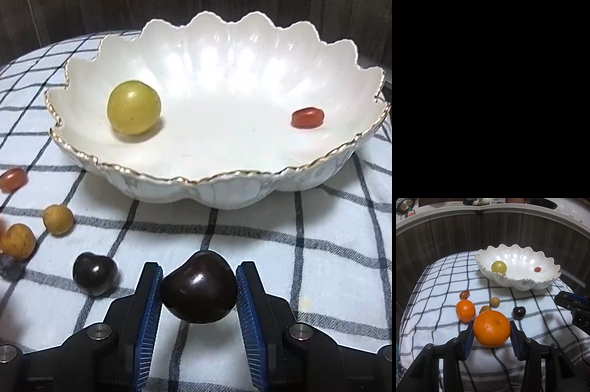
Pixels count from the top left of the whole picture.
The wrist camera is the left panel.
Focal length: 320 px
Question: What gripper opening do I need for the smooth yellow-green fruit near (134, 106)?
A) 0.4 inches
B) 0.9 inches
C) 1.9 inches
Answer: C) 1.9 inches

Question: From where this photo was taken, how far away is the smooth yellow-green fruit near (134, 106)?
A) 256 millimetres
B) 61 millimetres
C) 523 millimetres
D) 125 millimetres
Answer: A) 256 millimetres

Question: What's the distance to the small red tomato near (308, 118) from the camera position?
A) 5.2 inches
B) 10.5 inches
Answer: B) 10.5 inches

